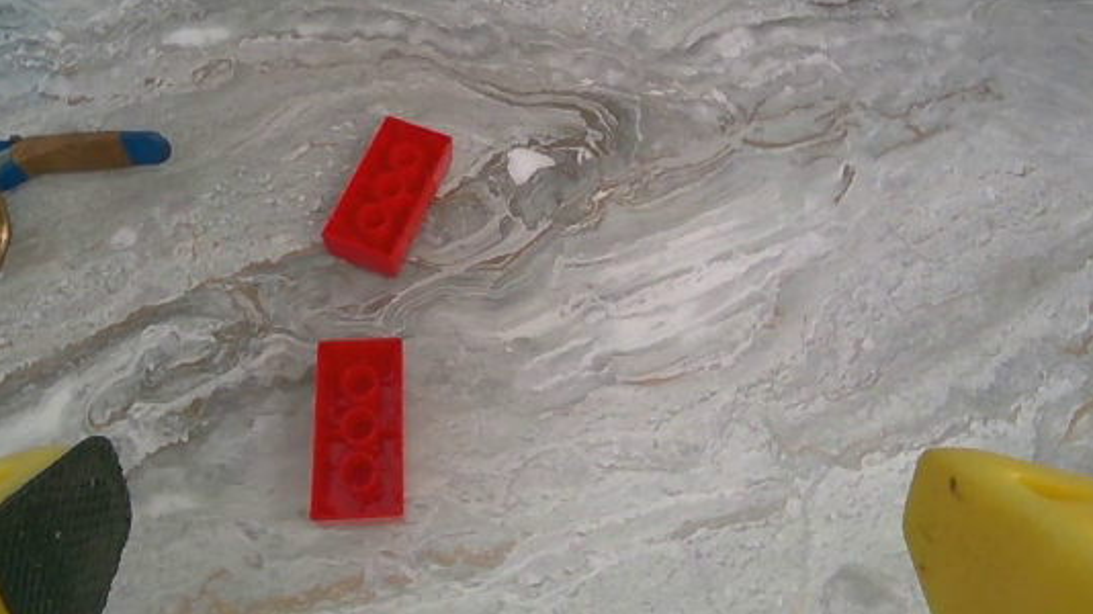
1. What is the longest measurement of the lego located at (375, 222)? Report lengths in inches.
It measures roughly 2.6 inches.
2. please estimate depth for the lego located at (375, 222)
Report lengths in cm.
The camera is 33.2 centimetres from the lego located at (375, 222).
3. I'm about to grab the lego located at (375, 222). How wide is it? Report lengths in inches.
Somewhere near 1.3 inches.
